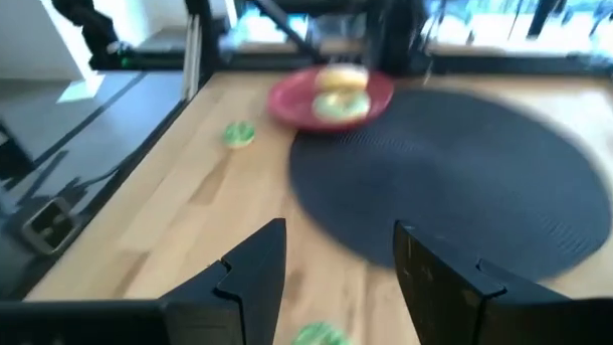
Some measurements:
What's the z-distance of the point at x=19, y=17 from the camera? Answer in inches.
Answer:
99.5 in.
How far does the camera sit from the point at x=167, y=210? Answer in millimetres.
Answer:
385 mm.
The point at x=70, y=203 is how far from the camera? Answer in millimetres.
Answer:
370 mm.
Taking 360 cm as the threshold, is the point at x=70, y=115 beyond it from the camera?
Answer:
No.
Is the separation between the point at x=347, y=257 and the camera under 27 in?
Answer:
Yes.
